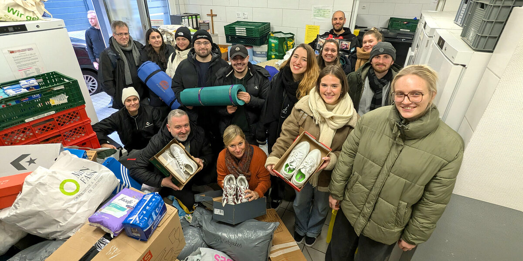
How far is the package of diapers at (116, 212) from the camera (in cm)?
118.9
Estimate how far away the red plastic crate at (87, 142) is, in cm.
205.7
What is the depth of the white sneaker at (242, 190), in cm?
186.3
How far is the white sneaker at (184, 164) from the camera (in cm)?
193.5
